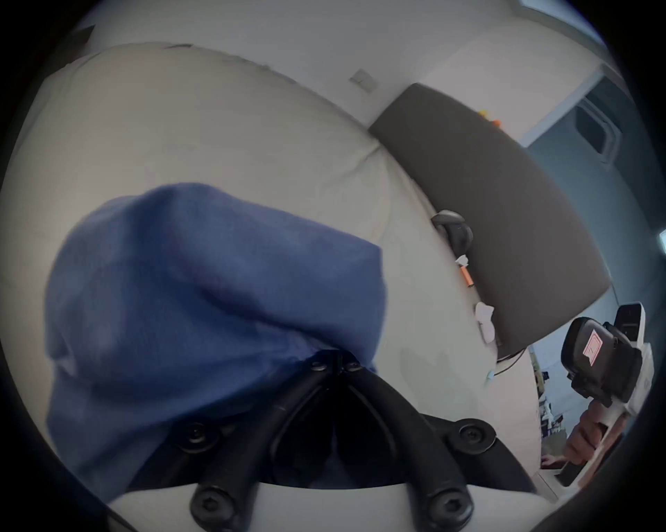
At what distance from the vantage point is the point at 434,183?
29.29 inches

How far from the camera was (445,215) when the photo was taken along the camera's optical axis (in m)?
0.524

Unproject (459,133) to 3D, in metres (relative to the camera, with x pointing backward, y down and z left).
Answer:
(-0.624, -0.592, -0.558)

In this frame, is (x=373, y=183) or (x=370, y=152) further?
(x=370, y=152)

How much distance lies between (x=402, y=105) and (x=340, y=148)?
3.448 ft

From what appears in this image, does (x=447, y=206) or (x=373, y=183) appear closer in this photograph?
(x=373, y=183)

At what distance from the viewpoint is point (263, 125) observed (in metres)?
0.211

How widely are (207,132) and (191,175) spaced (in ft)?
0.252

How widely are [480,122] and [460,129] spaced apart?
106 mm

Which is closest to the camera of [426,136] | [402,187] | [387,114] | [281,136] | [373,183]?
[281,136]

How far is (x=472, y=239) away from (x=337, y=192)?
23.43 inches

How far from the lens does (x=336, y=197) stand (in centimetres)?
21.7

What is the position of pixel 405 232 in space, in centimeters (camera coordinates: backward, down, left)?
(-29.7, -5.4, -11.4)

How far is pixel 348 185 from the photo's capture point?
10.03 inches

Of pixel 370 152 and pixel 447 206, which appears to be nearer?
pixel 370 152

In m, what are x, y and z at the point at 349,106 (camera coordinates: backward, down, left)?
(-0.997, -1.034, -0.106)

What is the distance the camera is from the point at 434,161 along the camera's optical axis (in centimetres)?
74.1

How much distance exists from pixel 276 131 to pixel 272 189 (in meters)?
0.135

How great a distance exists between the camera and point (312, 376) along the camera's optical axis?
79mm

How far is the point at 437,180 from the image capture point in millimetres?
730

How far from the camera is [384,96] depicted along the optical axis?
3.119 ft

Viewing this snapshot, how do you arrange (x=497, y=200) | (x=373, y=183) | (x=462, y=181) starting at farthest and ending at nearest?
1. (x=462, y=181)
2. (x=497, y=200)
3. (x=373, y=183)

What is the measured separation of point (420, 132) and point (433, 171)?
27.3cm
